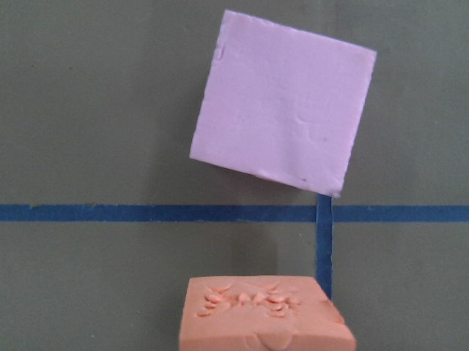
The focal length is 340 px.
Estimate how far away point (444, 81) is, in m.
0.192
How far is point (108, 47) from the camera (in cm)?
18.6
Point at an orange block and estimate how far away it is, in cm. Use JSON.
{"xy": [262, 312], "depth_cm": 12.4}
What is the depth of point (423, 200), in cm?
19.4
